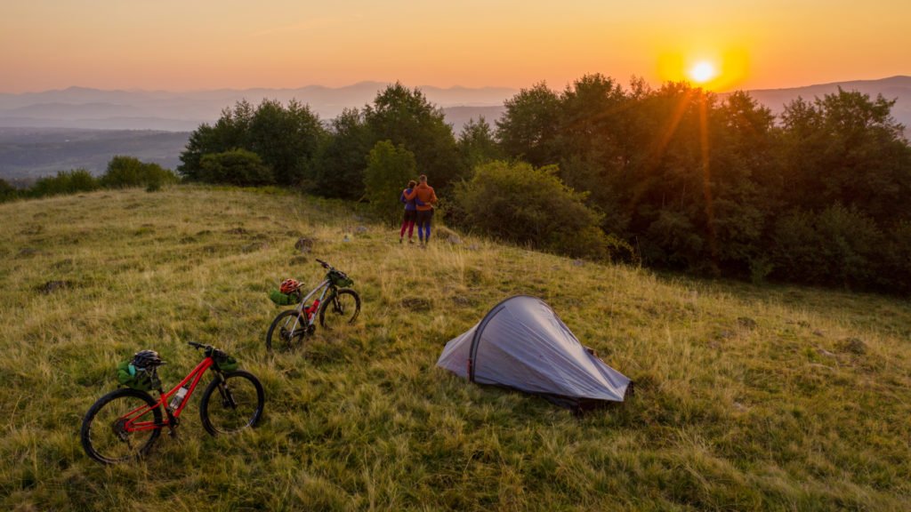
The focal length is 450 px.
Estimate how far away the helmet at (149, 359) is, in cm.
489.8
